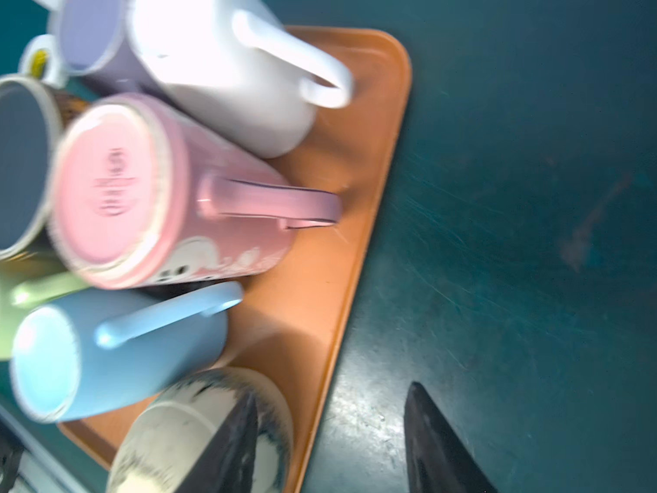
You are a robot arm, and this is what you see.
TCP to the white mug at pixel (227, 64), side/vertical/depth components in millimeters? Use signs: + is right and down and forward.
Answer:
[-49, -98, 116]
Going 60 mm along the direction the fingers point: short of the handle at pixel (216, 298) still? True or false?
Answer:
true
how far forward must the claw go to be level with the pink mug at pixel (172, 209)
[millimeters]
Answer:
53
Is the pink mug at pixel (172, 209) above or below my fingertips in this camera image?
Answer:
above
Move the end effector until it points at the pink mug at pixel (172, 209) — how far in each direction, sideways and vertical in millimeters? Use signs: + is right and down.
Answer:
[-62, -45]
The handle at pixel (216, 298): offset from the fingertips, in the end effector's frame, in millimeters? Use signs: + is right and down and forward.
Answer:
[-69, 29, 97]
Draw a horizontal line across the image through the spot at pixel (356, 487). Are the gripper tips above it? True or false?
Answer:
true
